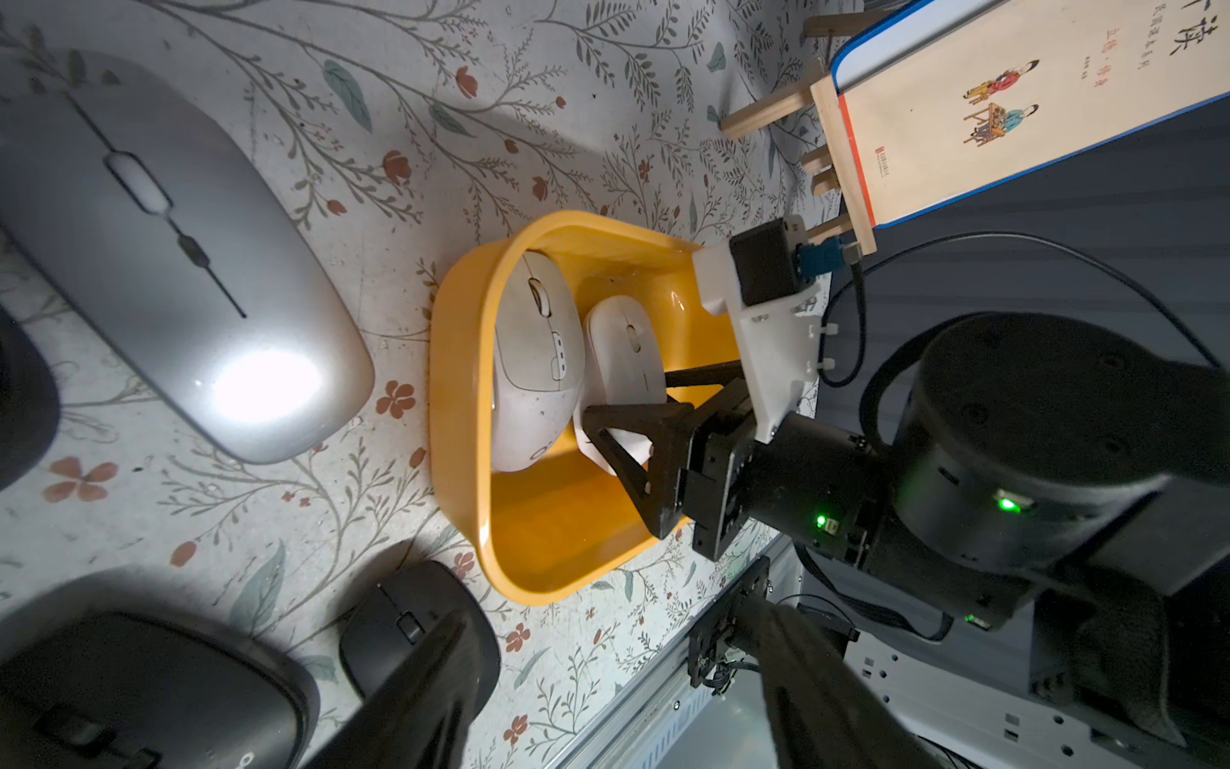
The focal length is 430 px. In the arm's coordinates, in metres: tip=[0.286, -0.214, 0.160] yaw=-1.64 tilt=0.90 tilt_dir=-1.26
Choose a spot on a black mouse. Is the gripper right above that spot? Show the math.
Black mouse: pixel (394, 618)
Where the gripper would land: (360, 470)
Offset right in the image ~ 0.003 m
Offset up in the image ~ -0.061 m
Image right, in the arm's axes = (cos(yaw), sin(yaw)) = (cos(-1.64), sin(-1.64)) = (-0.069, -0.998)
Image up, in the arm's axes = (-sin(yaw), cos(yaw)) = (0.998, -0.069)
Move = offset right * image right + offset up * image up = 0.003 * (-0.069, -0.998) + (-0.061) * (0.998, -0.069) = (-0.061, 0.001) m
New position = tip + move = (0.286, -0.214) + (-0.061, 0.001) = (0.225, -0.213) m
Distance to move = sqrt((-0.061)**2 + 0.001**2) = 0.061 m
Lined up (within 0.02 m)? 0.061 >= 0.02, so no
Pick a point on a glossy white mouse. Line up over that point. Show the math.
Glossy white mouse: pixel (540, 348)
Where the gripper would land: (360, 470)
Offset right in the image ~ 0.064 m
Offset up in the image ~ 0.048 m
Image right, in the arm's axes = (cos(yaw), sin(yaw)) = (cos(-1.64), sin(-1.64)) = (-0.069, -0.998)
Image up, in the arm's axes = (-sin(yaw), cos(yaw)) = (0.998, -0.069)
Move = offset right * image right + offset up * image up = 0.064 * (-0.069, -0.998) + 0.048 * (0.998, -0.069) = (0.043, -0.067) m
New position = tip + move = (0.286, -0.214) + (0.043, -0.067) = (0.329, -0.281) m
Distance to move = sqrt(0.043**2 + (-0.067)**2) = 0.080 m
Lined up to begin with (within 0.02 m)? 0.080 >= 0.02, so no
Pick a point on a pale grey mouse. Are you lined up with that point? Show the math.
Pale grey mouse: pixel (138, 206)
Where the gripper would land: (360, 470)
Offset right in the image ~ -0.054 m
Offset up in the image ~ 0.090 m
Image right, in the arm's axes = (cos(yaw), sin(yaw)) = (cos(-1.64), sin(-1.64)) = (-0.069, -0.998)
Image up, in the arm's axes = (-sin(yaw), cos(yaw)) = (0.998, -0.069)
Move = offset right * image right + offset up * image up = -0.054 * (-0.069, -0.998) + 0.090 * (0.998, -0.069) = (0.094, 0.048) m
New position = tip + move = (0.286, -0.214) + (0.094, 0.048) = (0.380, -0.166) m
Distance to move = sqrt(0.094**2 + 0.048**2) = 0.106 m
Lined up (within 0.02 m)? 0.106 >= 0.02, so no
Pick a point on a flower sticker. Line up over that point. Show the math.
Flower sticker: pixel (394, 402)
Where the gripper would land: (360, 470)
Offset right in the image ~ 0.016 m
Offset up in the image ~ 0.026 m
Image right, in the arm's axes = (cos(yaw), sin(yaw)) = (cos(-1.64), sin(-1.64)) = (-0.069, -0.998)
Image up, in the arm's axes = (-sin(yaw), cos(yaw)) = (0.998, -0.069)
Move = offset right * image right + offset up * image up = 0.016 * (-0.069, -0.998) + 0.026 * (0.998, -0.069) = (0.025, -0.018) m
New position = tip + move = (0.286, -0.214) + (0.025, -0.018) = (0.311, -0.232) m
Distance to move = sqrt(0.025**2 + (-0.018)**2) = 0.031 m
Lined up to begin with (within 0.02 m)? 0.031 >= 0.02, so no
